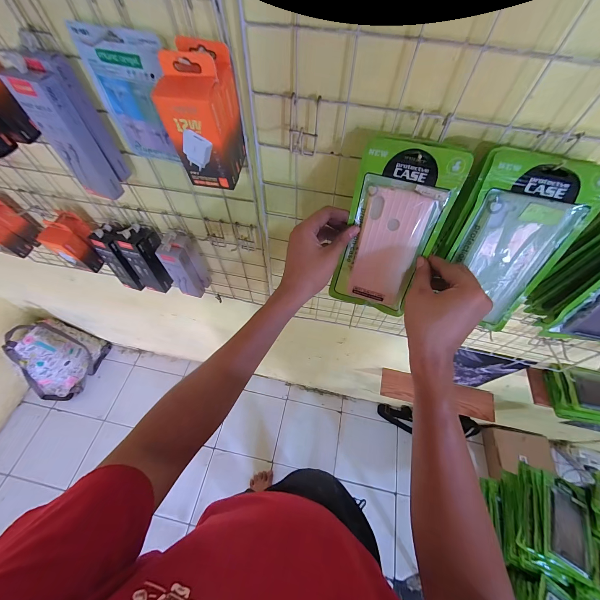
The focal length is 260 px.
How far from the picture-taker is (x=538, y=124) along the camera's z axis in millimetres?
279

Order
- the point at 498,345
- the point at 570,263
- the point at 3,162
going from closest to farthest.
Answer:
the point at 570,263 < the point at 3,162 < the point at 498,345

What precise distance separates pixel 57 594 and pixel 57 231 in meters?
0.571

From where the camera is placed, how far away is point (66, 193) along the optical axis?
52.8 centimetres

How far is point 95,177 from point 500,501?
1289mm

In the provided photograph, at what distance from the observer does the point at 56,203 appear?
53.5 centimetres

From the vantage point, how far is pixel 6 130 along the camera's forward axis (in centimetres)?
36.0

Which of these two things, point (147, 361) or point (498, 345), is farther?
point (147, 361)

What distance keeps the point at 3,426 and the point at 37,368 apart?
34.6 cm

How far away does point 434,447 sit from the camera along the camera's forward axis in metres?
0.282

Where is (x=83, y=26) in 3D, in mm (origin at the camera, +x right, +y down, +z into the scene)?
(-229, -290, 279)

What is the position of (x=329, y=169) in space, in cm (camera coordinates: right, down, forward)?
(4.2, -18.6, 37.7)

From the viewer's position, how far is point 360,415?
1385 millimetres

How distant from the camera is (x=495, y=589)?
0.241 meters

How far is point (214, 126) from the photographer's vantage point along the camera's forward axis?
0.877 ft

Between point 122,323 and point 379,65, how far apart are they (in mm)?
1449

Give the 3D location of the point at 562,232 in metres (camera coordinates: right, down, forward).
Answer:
(0.283, -0.073, 0.285)

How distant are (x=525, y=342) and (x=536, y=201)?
18.97 inches

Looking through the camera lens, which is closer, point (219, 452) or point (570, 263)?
point (570, 263)

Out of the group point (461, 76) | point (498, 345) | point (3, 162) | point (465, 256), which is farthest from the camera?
point (498, 345)

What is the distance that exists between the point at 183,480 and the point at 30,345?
0.903 metres

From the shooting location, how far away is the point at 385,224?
0.328 meters
